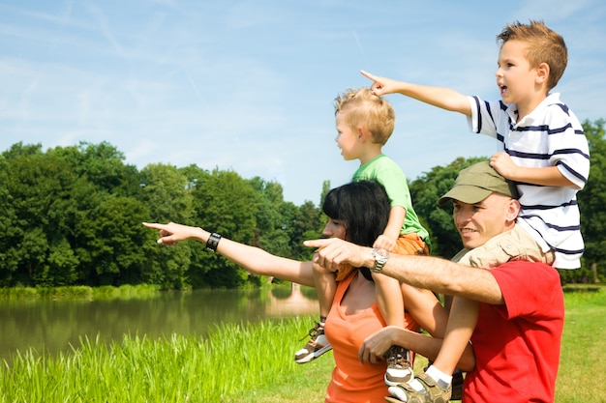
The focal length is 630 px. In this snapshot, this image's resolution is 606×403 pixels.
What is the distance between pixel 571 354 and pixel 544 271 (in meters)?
7.55

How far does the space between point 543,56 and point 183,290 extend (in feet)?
136

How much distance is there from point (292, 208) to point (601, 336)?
199 ft

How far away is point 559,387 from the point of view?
6668mm

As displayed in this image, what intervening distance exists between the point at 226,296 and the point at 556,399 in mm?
31136

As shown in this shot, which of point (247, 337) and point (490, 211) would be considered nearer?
point (490, 211)

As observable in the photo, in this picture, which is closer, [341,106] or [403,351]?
[403,351]

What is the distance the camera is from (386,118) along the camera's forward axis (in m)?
3.22

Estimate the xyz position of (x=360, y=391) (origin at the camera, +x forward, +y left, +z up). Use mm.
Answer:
(2283, -209, -692)

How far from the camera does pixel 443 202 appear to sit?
2.38 metres

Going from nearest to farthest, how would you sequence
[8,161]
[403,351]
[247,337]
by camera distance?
[403,351] < [247,337] < [8,161]

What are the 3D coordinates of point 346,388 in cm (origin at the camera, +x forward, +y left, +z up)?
(230, -16, -69)

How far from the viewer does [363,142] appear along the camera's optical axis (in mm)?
3246

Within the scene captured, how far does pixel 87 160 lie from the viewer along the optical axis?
45438 mm

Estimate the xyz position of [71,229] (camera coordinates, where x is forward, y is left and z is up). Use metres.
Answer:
(38.78, 14.28, -1.73)

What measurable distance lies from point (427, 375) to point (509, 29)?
4.54 ft

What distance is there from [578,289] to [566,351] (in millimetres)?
28578

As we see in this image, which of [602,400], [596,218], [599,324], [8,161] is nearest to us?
[602,400]

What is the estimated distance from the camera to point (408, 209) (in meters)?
2.97

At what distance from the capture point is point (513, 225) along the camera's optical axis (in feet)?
7.59

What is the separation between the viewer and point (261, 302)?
2998 cm

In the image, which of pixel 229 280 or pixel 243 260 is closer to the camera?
pixel 243 260

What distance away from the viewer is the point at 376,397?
227 cm
